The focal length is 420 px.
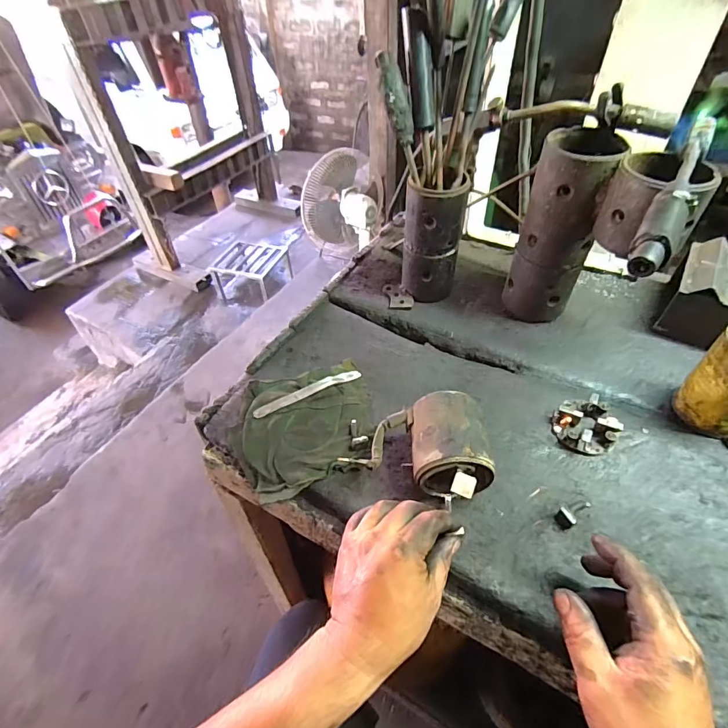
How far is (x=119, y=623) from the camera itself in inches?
43.96

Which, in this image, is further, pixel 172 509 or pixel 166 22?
pixel 166 22

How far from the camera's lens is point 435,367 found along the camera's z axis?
0.575 m

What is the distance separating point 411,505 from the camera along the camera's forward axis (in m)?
0.392

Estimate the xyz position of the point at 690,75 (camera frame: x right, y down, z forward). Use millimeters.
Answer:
(466, -411, 599)

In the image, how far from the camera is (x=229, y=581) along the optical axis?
46.59 inches

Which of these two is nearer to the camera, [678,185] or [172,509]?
[678,185]

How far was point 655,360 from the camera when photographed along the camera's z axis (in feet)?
1.815

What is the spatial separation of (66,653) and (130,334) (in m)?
1.680

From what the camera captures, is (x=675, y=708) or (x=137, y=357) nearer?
(x=675, y=708)

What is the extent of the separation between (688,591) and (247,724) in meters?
0.387

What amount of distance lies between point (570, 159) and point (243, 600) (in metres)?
1.245

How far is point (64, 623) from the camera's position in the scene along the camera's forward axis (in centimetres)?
110.7

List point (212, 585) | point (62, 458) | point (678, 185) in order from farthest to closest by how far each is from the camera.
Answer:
point (62, 458)
point (212, 585)
point (678, 185)

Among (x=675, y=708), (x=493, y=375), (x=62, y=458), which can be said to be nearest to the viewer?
(x=675, y=708)

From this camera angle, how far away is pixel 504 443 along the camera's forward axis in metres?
0.497

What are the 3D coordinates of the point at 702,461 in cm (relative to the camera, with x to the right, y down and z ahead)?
(36.9, 10.7, 45.8)

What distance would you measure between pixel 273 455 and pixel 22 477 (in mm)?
1806

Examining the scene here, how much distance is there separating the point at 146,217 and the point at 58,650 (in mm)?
2095

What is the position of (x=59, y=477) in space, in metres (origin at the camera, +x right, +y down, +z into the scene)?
(-1.249, 0.465, 1.726)

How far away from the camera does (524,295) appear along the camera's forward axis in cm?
58.6

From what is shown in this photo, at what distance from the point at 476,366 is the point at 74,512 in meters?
1.407

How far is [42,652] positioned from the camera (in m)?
1.054
